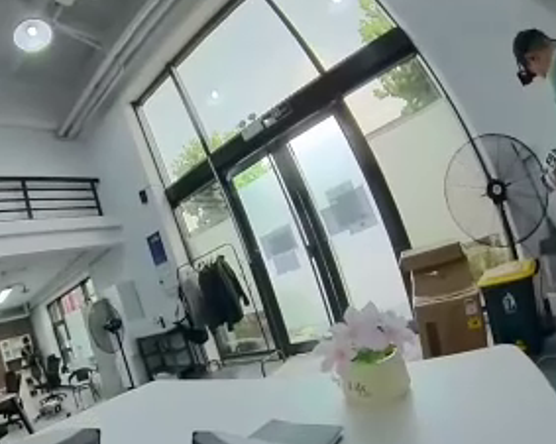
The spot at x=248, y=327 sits 3.74 meters from the camera.
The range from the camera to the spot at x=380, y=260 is 3.17 meters.
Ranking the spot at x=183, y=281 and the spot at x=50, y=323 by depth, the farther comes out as the spot at x=50, y=323.
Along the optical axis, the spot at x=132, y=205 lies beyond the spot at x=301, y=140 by 0.70 meters.
